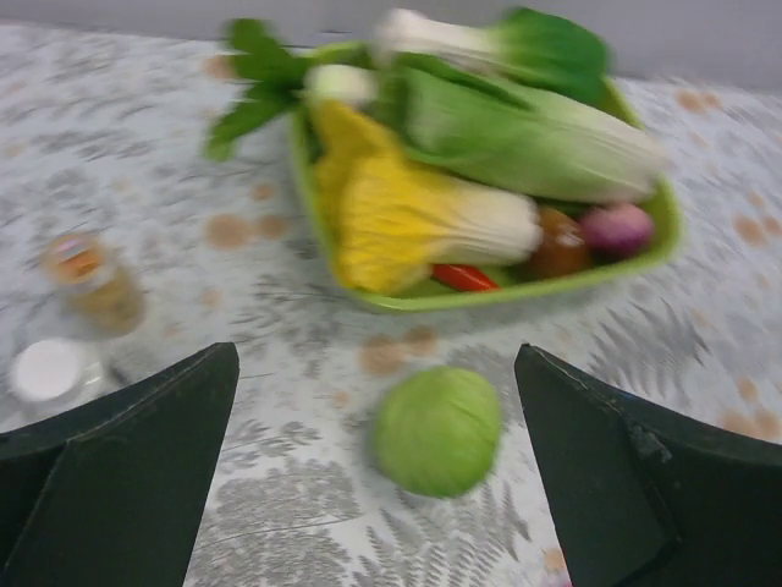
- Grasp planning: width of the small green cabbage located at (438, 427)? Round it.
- Roughly 9cm
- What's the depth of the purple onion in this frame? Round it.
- Roughly 44cm
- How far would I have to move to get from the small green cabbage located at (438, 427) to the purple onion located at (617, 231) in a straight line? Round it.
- Roughly 26cm
